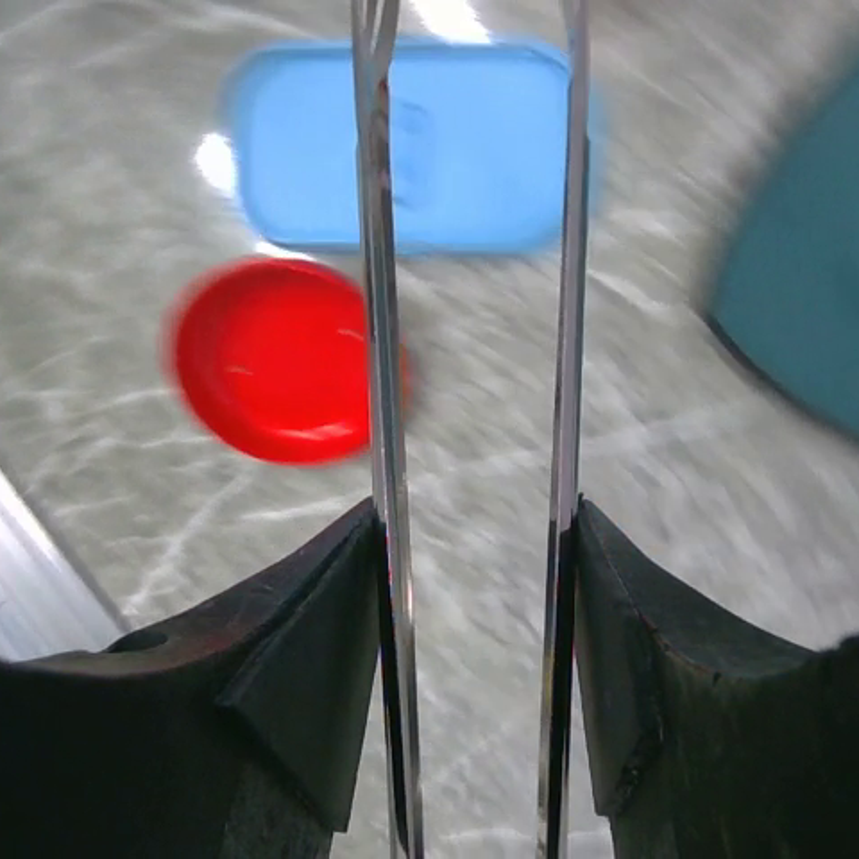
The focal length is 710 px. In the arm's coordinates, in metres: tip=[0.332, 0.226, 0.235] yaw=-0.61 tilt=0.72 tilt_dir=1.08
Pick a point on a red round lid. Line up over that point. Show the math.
Red round lid: at (267, 331)
Spot straight below the gripper: (542, 394)
Error right in the picture: about -0.136 m
Error up in the picture: about 0.033 m
Picture right, in the arm's axes = (cos(yaw), sin(yaw)) = (cos(-0.61), sin(-0.61)) = (0.820, -0.573)
Picture up, in the arm's axes = (-sin(yaw), cos(yaw)) = (0.573, 0.820)
Move = error right * picture right + error up * picture up = -0.136 * (0.820, -0.573) + 0.033 * (0.573, 0.820) = (-0.093, 0.105) m
Goal = tip + move = (0.332, 0.226) + (-0.093, 0.105) = (0.239, 0.331) m
Distance to move = sqrt((-0.093)^2 + 0.105^2) = 0.140 m
Already lined up (within 0.02 m)? 0.140 >= 0.02, so no
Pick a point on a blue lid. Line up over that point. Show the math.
Blue lid: at (478, 115)
Spot straight below the gripper: (542, 394)
Error right in the picture: about -0.030 m
Error up in the picture: about 0.137 m
Picture right, in the arm's axes = (cos(yaw), sin(yaw)) = (cos(-0.61), sin(-0.61)) = (0.820, -0.573)
Picture up, in the arm's axes = (-sin(yaw), cos(yaw)) = (0.573, 0.820)
Move = error right * picture right + error up * picture up = -0.030 * (0.820, -0.573) + 0.137 * (0.573, 0.820) = (0.054, 0.130) m
Goal = tip + move = (0.332, 0.226) + (0.054, 0.130) = (0.386, 0.356) m
Distance to move = sqrt(0.054^2 + 0.130^2) = 0.141 m
Already lined up (within 0.02 m)? 0.141 >= 0.02, so no
